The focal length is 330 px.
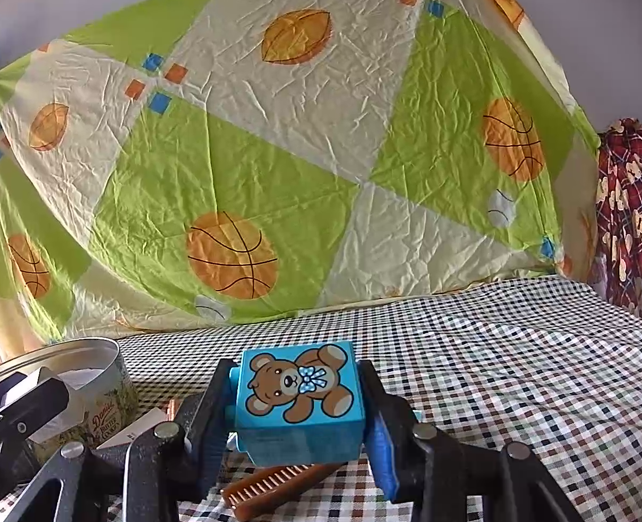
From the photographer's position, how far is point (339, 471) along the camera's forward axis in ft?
0.62

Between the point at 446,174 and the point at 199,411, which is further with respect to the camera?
the point at 446,174

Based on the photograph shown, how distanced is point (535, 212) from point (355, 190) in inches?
13.38

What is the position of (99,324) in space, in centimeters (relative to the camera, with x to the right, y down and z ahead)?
(-47.1, 13.0, 57.0)

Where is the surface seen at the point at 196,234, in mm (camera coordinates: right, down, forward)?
(-212, -47, 530)

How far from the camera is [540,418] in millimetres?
188

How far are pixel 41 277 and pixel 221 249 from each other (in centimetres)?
46.3

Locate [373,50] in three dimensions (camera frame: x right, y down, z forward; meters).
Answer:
(0.100, -0.377, 0.491)

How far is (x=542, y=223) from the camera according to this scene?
0.50 metres

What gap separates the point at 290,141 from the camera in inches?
20.14

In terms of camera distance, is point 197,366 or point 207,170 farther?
point 207,170

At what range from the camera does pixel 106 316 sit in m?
0.57

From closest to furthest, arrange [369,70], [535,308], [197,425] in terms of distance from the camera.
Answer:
[197,425]
[535,308]
[369,70]

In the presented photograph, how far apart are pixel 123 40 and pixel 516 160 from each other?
80.8 centimetres

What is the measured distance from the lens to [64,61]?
18.55 inches

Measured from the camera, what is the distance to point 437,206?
20.64 inches

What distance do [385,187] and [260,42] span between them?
13.61 inches

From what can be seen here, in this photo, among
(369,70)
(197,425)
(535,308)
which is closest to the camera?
(197,425)

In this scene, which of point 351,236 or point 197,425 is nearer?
point 197,425

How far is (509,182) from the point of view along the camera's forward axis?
20.07 inches

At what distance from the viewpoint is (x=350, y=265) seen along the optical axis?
544mm

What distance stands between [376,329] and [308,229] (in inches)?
7.68

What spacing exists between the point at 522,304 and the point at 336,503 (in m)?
0.40
